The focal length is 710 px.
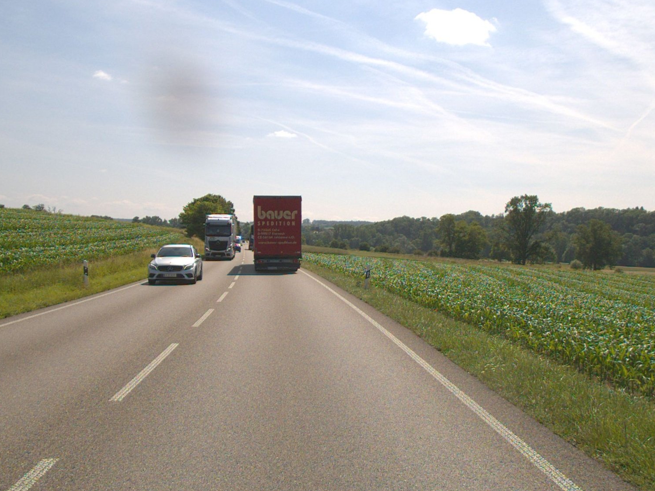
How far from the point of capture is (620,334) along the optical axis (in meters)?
15.7

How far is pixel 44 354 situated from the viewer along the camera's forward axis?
971 centimetres

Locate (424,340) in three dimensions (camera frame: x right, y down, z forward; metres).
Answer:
(1.58, 1.47, 11.59)

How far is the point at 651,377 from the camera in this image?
409 inches

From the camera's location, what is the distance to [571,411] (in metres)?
6.33

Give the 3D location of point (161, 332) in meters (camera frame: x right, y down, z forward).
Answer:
(-2.88, 1.44, 12.17)

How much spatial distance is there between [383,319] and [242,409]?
8584mm

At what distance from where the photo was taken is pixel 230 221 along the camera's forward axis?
64536 mm

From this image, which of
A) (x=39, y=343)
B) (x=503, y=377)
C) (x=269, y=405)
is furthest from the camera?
(x=39, y=343)

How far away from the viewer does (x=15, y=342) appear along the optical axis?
1081 cm

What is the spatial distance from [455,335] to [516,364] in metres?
2.91

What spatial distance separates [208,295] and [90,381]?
44.1ft

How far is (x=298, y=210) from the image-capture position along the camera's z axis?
121ft

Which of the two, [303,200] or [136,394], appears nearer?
[136,394]

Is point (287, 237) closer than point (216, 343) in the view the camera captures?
No

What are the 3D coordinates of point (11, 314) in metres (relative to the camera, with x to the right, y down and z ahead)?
(-6.62, 1.38, 14.63)

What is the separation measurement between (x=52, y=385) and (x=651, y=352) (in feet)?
33.3

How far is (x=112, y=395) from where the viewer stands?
7.13 metres

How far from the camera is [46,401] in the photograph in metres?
6.64

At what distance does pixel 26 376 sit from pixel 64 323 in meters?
5.70

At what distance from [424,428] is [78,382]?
159 inches

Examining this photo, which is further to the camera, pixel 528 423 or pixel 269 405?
pixel 269 405

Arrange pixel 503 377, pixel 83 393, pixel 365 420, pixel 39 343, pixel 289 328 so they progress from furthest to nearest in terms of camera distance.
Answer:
pixel 289 328
pixel 39 343
pixel 503 377
pixel 83 393
pixel 365 420
